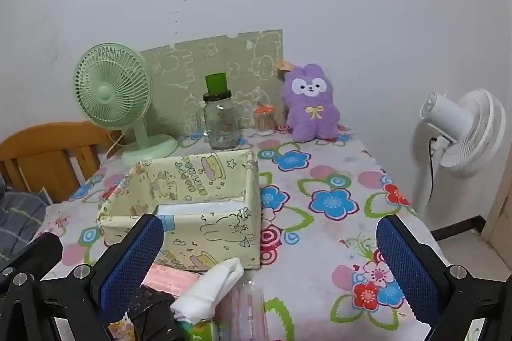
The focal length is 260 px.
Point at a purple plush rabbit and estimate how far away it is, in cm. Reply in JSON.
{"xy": [307, 94], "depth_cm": 63.1}
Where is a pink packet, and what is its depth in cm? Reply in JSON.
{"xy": [173, 281], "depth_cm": 25.8}
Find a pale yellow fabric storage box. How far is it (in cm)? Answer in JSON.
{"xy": [201, 240], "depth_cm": 26.3}
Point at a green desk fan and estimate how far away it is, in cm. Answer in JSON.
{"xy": [111, 77], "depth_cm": 47.6}
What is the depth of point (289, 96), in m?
0.653
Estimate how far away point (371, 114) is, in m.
0.772
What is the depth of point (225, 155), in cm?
38.7
